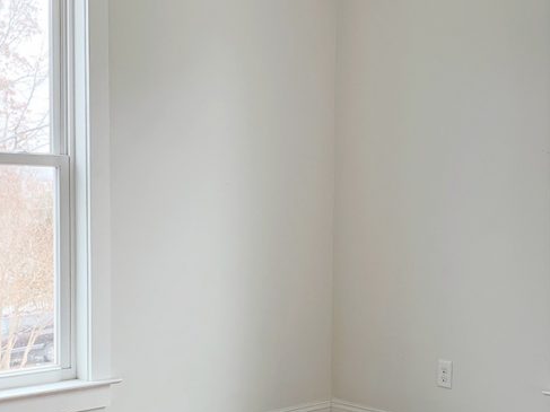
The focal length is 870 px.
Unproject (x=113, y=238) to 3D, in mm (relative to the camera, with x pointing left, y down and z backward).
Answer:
(670, 138, -3650)

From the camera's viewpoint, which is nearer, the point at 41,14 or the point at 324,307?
the point at 41,14

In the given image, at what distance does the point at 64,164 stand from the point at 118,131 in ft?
0.86

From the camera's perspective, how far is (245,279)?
13.7 feet

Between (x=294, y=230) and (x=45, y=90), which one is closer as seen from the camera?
(x=45, y=90)

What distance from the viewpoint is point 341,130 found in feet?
15.0

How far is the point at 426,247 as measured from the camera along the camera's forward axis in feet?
13.6

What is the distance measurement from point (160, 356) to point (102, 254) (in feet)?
1.81

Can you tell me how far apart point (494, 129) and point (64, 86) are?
1.85 m

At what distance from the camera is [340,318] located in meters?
4.54

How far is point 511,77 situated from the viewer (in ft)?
12.5

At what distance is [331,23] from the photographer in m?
4.59

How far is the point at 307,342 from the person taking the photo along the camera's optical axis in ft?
14.6

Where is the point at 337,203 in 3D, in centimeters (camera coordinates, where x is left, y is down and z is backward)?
(-33, -1, -459)

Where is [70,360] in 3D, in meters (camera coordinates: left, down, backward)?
(0.84, 0.64, -3.59)

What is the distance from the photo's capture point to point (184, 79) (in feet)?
12.9

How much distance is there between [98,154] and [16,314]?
72 centimetres

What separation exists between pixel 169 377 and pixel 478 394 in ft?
4.56

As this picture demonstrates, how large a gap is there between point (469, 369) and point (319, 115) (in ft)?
4.92

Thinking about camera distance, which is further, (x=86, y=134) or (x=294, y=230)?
(x=294, y=230)

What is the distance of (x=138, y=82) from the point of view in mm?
3736
